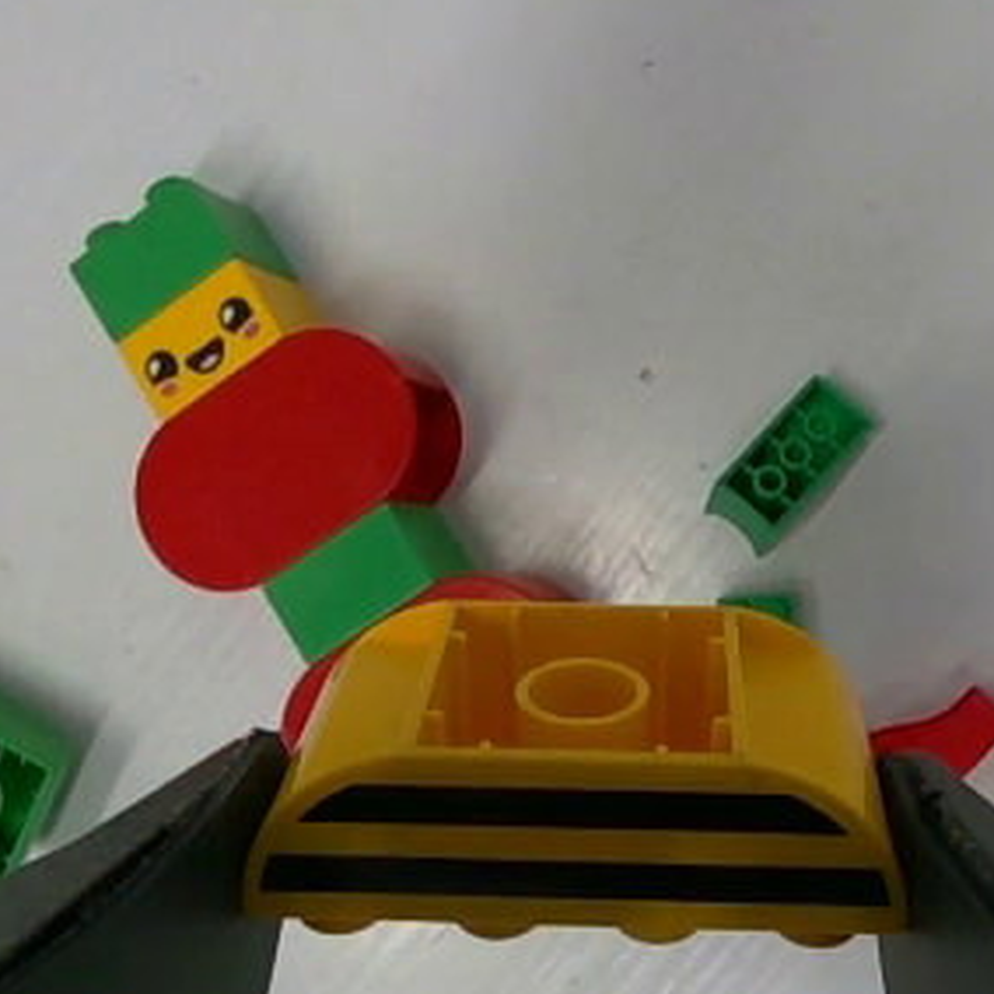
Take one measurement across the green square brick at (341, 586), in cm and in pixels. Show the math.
Physical size ≈ 3.8 cm
Edges: (284, 620), (448, 526)
Size in the image = √((448 − 284)² + (620 − 526)²) = 189 px
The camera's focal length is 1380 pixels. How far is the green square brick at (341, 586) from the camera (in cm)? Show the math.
Depth = focal length × physical size ÷ size in the image = 1380 × 3.8 ÷ 189 = 27.7 cm
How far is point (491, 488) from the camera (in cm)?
29.5
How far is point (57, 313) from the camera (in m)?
0.31
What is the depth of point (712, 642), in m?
0.14
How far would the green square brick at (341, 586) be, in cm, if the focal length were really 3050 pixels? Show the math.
Depth = focal length × physical size ÷ size in the image = 3050 × 3.8 ÷ 189 = 61.3 cm
